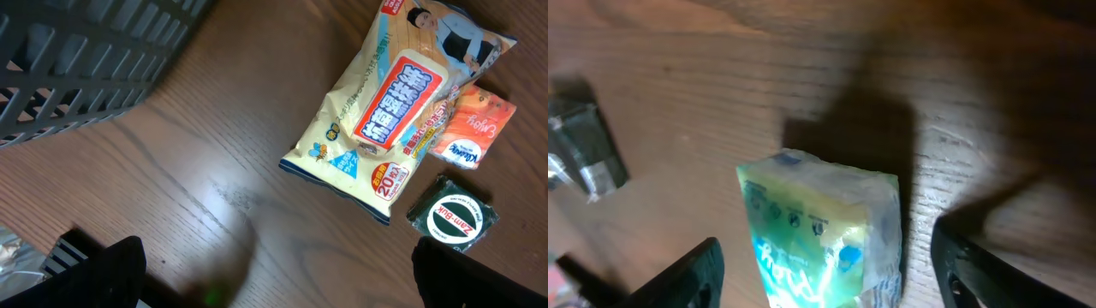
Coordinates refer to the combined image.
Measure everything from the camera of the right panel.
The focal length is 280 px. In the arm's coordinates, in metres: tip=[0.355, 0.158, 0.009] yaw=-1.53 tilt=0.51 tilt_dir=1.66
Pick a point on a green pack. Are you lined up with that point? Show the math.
Green pack: pixel (822, 231)
Going straight down, the gripper lands at: (819, 254)
Gap right in the image ≈ 0.006 m
Gap up in the image ≈ 0.019 m
Image right, in the arm's axes = (cos(yaw), sin(yaw)) = (cos(-1.53), sin(-1.53)) = (0.041, -0.999)
Image up, in the arm's axes = (-sin(yaw), cos(yaw)) = (0.999, 0.041)
Move = gap right * image right + gap up * image up = 0.006 * (0.041, -0.999) + 0.019 * (0.999, 0.041) = (0.019, -0.005) m
Target = tip + move = (0.355, 0.158) + (0.019, -0.005) = (0.374, 0.153) m
Distance to move = sqrt(0.019^2 + (-0.005)^2) = 0.01965 m
Lined up (within 0.02 m)? 0.01965 < 0.02, so yes
